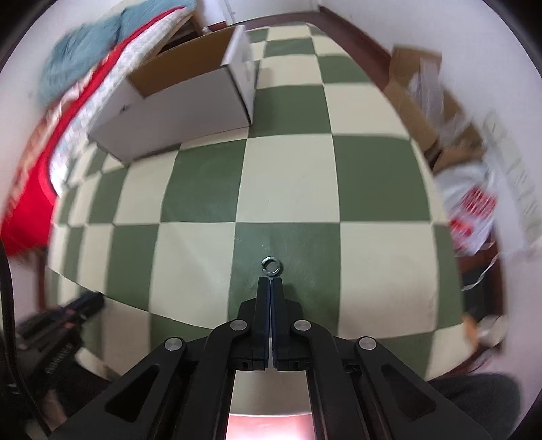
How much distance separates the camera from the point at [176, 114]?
153 mm
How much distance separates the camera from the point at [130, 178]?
200 mm
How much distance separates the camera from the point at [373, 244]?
132 mm
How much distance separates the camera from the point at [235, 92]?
140 mm
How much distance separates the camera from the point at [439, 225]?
124 mm
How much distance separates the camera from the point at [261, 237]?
149 mm
